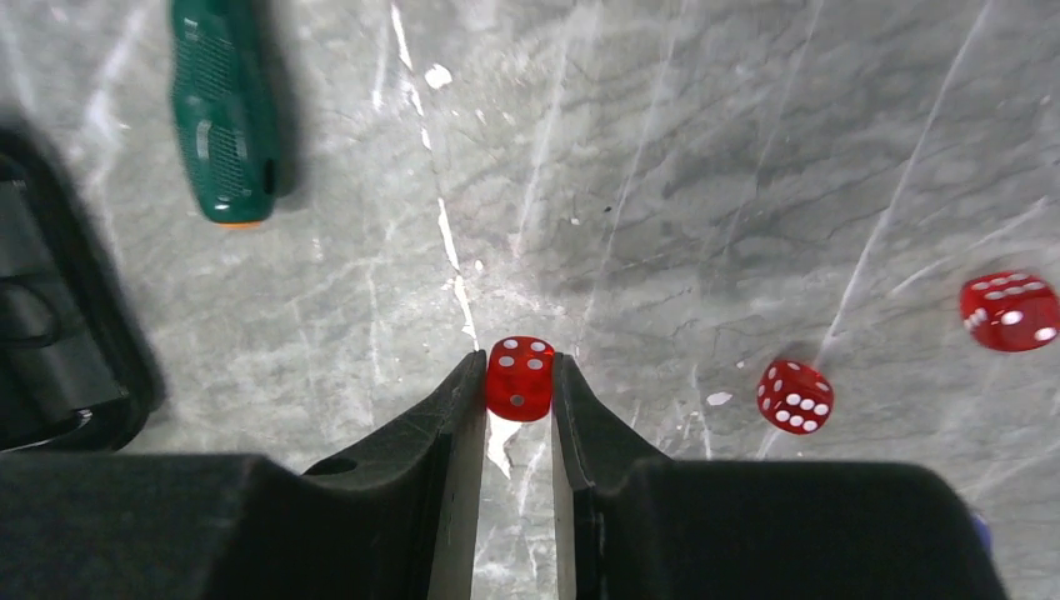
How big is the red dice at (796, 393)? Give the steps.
Actual span ≈ 2.2 cm
Opposite edges: (775, 425), (813, 369)
Span in the image = √((813 − 775)² + (425 − 369)²) = 68 px
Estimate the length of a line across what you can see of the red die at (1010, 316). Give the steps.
Actual span ≈ 2.4 cm
Opposite edges: (1010, 273), (1010, 351)
Span in the image = 351 − 273 = 78 px
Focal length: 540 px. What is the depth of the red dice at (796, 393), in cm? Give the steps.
Depth = focal length × actual span / span in the image = 540 × 2.2 / 68 = 17.5 cm
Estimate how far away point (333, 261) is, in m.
0.194
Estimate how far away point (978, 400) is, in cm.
17.9
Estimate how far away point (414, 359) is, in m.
0.205
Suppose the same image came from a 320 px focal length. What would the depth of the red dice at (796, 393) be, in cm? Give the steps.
Depth = focal length × actual span / span in the image = 320 × 2.2 / 68 = 10.4 cm
